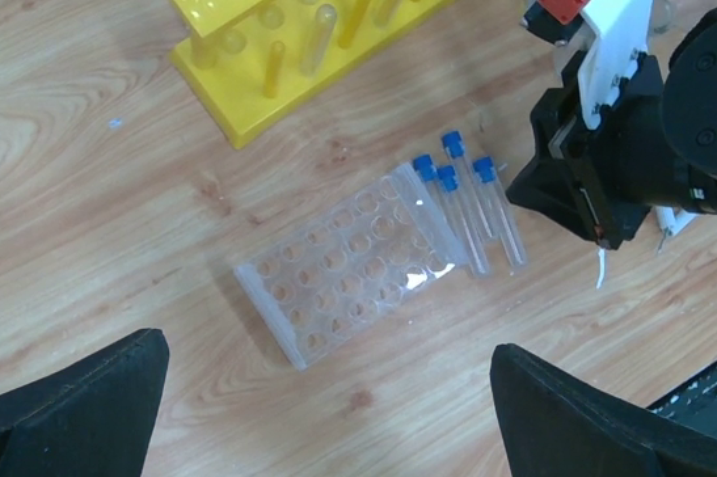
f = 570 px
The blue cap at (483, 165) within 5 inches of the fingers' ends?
No.
